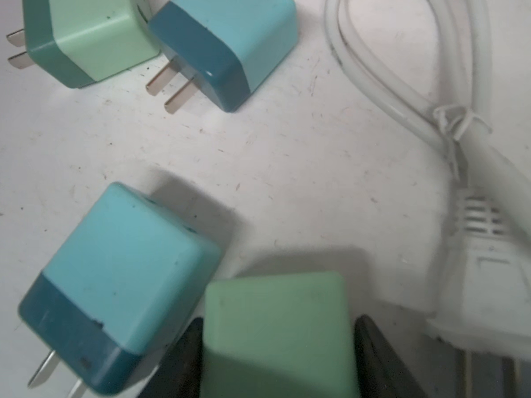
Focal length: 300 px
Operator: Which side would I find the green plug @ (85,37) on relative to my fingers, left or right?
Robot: left
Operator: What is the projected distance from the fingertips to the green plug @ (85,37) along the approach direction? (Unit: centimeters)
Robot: 6.5
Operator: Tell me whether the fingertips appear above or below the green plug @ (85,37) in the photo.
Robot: below
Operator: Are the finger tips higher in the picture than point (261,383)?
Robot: yes
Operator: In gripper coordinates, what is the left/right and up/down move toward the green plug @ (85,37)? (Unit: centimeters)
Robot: 7.6 left, 7.5 up
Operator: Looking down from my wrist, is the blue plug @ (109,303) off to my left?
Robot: yes
